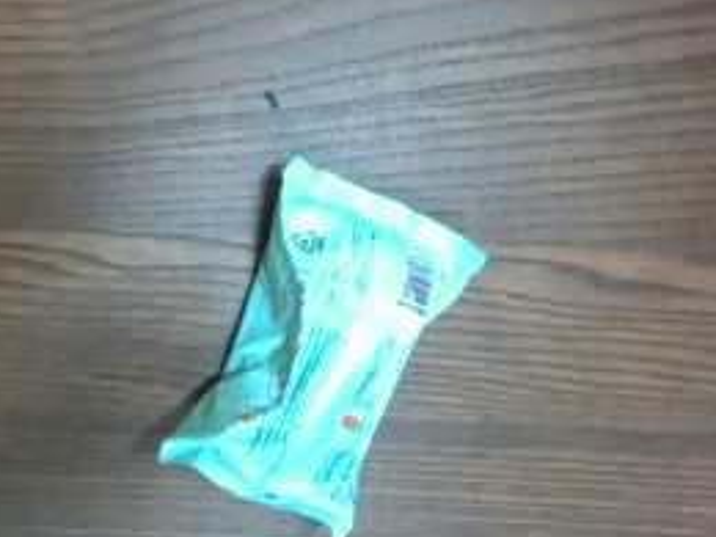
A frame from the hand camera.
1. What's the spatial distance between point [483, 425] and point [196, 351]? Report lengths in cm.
Around 12.0 cm.
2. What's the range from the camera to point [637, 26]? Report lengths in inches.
Around 15.2 in.
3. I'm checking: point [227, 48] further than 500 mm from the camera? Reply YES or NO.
NO.
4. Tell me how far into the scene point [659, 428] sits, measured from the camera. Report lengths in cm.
Around 39.7 cm.
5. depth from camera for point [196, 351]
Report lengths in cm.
Around 35.0 cm.
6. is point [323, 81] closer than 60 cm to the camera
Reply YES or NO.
YES.
